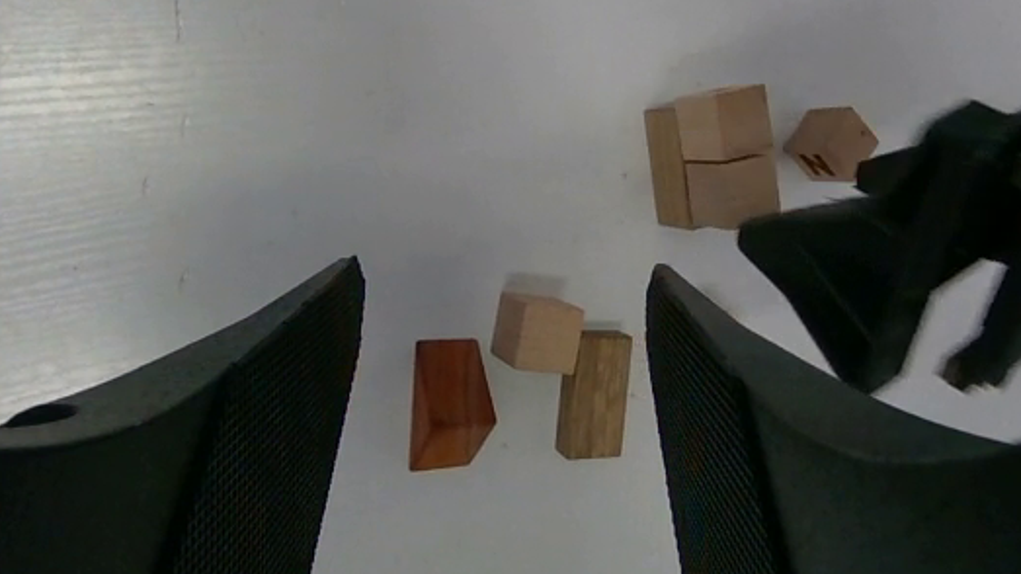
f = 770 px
If this photo were flipped top to bottom, would the tan block @ (731, 192) appear to the right or left of the tan cube @ (535, 328)?

right

Consider two statements: the tan block @ (731, 192) is to the right of the tan cube @ (535, 328), and the tan block @ (731, 192) is to the left of the tan cube @ (535, 328). Which statement holds, the second claim or the first claim?

the first claim

